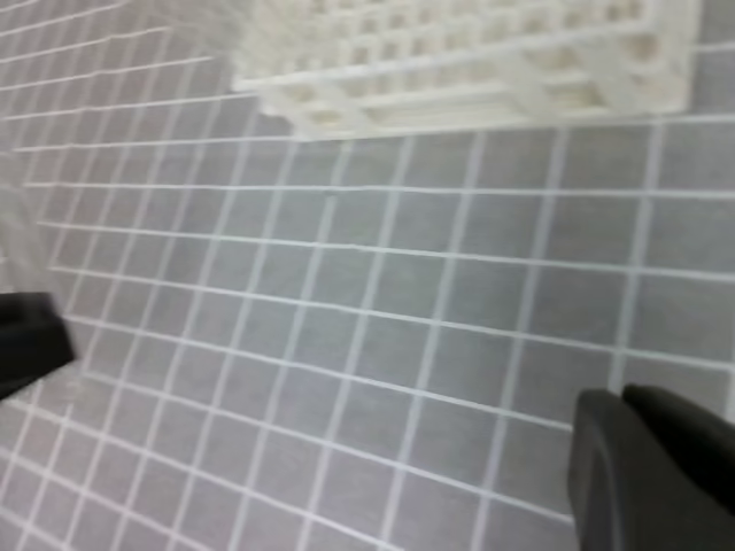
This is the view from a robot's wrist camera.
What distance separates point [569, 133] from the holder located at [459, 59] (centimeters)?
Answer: 7.5
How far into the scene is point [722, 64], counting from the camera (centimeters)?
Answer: 33.8
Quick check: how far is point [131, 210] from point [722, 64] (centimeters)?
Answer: 40.7
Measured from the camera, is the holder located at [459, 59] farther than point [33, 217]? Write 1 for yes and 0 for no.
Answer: 0
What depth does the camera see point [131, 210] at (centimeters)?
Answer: 54.1
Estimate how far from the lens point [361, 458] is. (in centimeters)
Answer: 36.6
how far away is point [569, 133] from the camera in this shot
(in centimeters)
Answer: 36.9
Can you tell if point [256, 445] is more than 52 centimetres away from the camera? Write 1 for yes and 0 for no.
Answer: 0
